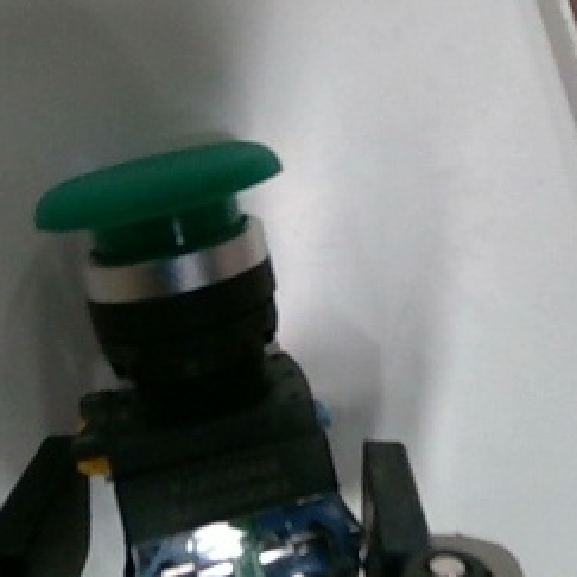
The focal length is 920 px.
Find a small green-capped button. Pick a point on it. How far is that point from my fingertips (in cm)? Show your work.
Where the fingertips would meet: at (230, 492), depth ≈ 16.4 cm
Small green-capped button: at (150, 207), depth ≈ 14.0 cm
Ahead = object depth − fingertip depth = 14.0 − 16.4 = -2.4 cm
Right of the fingertips ≈ -1.1 cm
Down from the fingertips ≈ -5.2 cm
Total distance = √(ahead² + right² + down²) = √((-2.4)² + (-1.1)² + (-5.2)²) = 5.8 cm
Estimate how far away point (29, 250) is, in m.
0.163
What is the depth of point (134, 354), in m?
0.143
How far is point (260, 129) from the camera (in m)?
0.169
